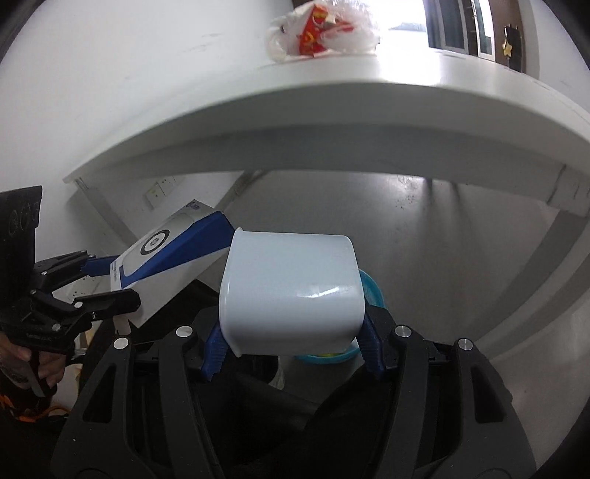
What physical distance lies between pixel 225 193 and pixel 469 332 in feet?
4.212

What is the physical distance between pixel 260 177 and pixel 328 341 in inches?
53.51

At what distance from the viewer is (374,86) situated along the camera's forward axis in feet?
0.270

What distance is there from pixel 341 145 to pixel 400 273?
70.9cm

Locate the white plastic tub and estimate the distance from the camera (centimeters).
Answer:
(291, 291), 8.1 centimeters

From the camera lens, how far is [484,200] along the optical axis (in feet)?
2.754

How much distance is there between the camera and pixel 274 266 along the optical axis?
0.089m

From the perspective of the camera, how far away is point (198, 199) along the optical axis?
102.6cm

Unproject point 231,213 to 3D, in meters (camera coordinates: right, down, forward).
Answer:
(-0.346, -0.108, 1.169)

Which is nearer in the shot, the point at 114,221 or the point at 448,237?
the point at 114,221

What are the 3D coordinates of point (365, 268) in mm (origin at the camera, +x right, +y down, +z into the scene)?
(247, 121, 771)

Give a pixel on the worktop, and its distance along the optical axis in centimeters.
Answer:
(332, 111), 10.2 centimeters

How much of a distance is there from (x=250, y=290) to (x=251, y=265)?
0.011m

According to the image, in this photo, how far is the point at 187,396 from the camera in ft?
0.143

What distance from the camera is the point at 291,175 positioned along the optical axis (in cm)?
130.0

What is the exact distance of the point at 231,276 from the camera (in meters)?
0.084

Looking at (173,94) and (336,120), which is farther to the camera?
(173,94)

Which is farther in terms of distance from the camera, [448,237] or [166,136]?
[448,237]

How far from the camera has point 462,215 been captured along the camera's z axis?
0.817 meters
